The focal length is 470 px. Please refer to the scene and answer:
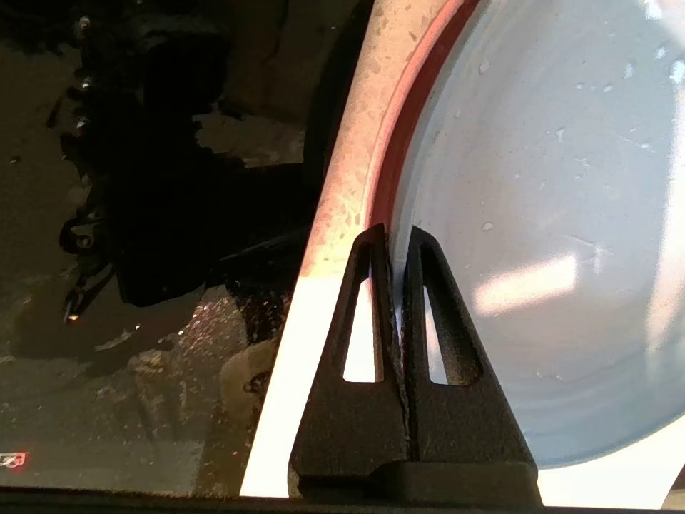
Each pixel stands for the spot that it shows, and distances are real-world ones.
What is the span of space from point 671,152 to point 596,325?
71 millimetres

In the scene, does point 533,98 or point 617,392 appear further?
point 617,392

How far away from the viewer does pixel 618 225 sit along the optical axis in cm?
17.3

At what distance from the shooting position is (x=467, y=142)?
0.466 feet

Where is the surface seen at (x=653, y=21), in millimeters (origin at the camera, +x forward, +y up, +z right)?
(140, 72, 95)

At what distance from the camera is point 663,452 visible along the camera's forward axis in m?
0.231

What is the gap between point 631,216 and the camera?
17.3 cm

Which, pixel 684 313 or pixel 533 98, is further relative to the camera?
pixel 684 313

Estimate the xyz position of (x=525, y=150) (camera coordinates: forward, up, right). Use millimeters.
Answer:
(150, 34, 59)

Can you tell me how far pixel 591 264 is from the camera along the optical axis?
0.176 m

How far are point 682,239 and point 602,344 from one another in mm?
52

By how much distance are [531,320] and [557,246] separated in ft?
0.100

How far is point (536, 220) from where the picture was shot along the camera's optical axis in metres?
0.162

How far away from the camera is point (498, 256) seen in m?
0.163

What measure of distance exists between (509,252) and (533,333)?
3.9cm

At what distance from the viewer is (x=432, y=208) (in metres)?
0.146

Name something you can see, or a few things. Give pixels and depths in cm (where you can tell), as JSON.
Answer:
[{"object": "pink plate", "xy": [402, 121]}, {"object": "blue plate", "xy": [585, 215], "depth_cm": 16.7}]

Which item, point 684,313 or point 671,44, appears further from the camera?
point 684,313
